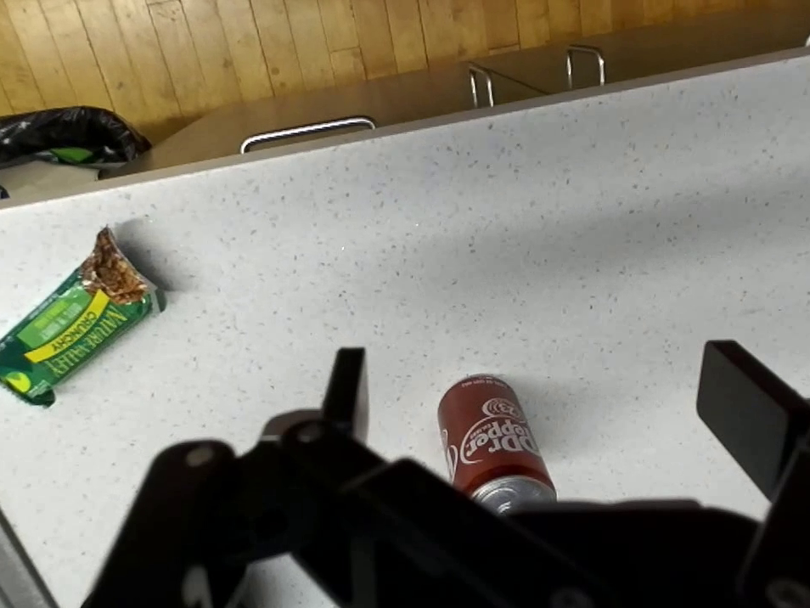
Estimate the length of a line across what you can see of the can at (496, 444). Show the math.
Actual span ≈ 5.4 cm
Edges: (448, 465), (531, 430)
Span in the image = √((531 − 448)² + (465 − 430)²) = 90 px
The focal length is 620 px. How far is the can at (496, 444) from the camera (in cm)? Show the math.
Depth = focal length × actual span / span in the image = 620 × 5.4 / 90 = 37.2 cm
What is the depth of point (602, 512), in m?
0.093
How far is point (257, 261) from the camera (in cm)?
37.8
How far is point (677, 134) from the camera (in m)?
0.367
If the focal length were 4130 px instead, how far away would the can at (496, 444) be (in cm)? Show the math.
Depth = focal length × actual span / span in the image = 4130 × 5.4 / 90 = 247.8 cm
